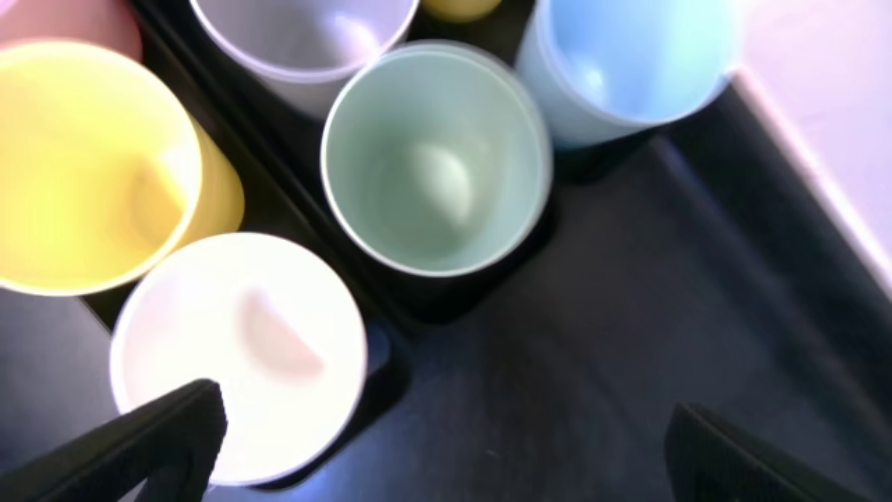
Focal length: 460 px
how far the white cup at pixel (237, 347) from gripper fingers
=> 91 millimetres
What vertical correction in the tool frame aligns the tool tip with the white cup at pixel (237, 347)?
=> down: 25 millimetres
